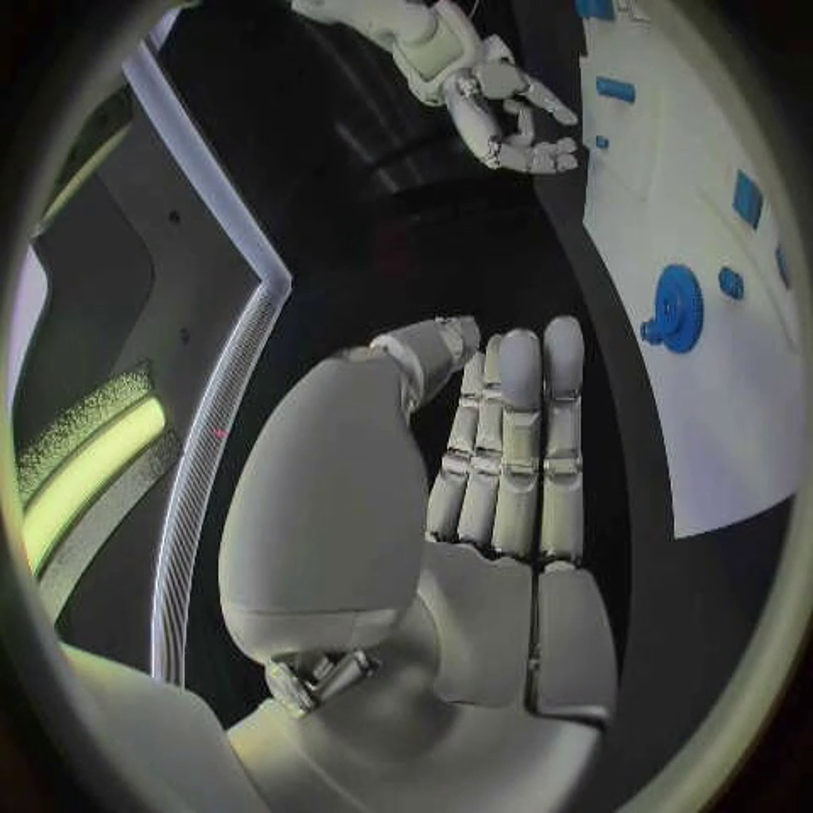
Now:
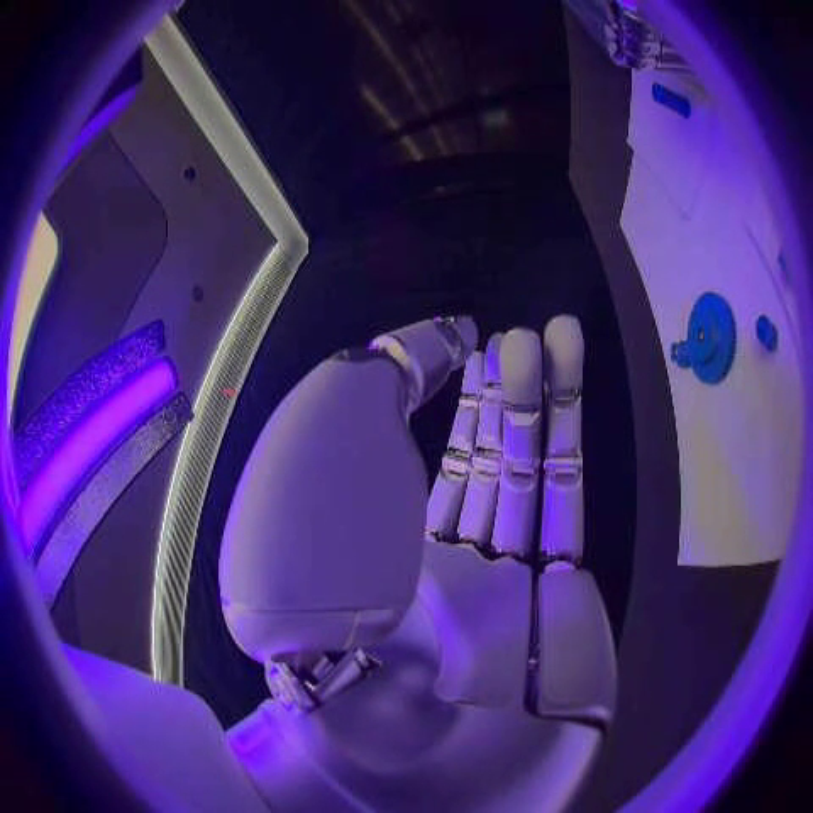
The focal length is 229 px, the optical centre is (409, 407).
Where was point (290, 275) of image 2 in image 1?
[275, 314]
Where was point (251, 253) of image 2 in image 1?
[236, 293]
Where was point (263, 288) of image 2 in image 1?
[249, 328]
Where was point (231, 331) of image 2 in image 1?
[219, 371]
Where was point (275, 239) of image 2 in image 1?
[259, 279]
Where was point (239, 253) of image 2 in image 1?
[225, 294]
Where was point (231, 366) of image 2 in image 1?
[220, 407]
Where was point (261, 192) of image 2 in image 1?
[245, 233]
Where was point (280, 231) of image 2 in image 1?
[263, 271]
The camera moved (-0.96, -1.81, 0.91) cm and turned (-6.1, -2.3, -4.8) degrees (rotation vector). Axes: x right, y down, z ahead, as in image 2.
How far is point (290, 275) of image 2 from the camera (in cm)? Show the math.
Match in image 1: (275, 314)
Lens distortion: too large to triangulate
Depth by eye: about 149.4 cm
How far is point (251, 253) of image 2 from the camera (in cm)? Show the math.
Match in image 1: (236, 293)
Lens distortion: too large to triangulate
Depth by eye: about 126.8 cm
